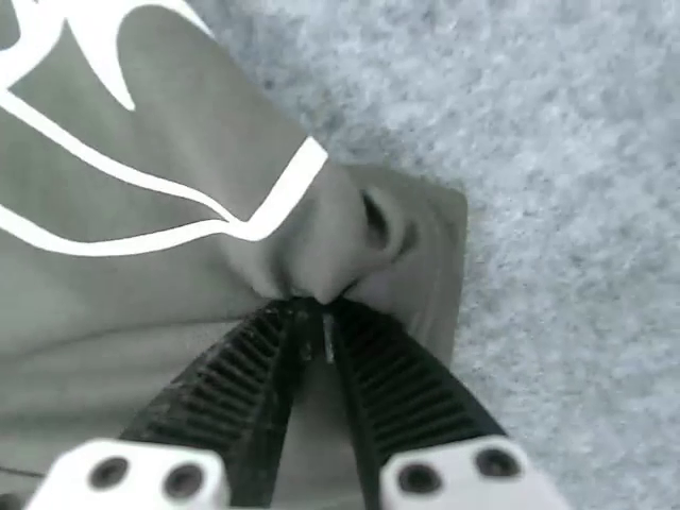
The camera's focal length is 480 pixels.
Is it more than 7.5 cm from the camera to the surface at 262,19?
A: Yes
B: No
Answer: A
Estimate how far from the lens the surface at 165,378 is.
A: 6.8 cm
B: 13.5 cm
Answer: B
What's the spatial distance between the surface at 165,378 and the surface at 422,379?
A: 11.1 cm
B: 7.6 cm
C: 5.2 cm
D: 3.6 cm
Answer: B
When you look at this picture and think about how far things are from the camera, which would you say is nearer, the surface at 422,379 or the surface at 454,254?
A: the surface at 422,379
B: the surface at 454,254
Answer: A
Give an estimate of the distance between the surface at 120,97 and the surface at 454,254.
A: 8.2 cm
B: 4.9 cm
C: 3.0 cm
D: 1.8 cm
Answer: A
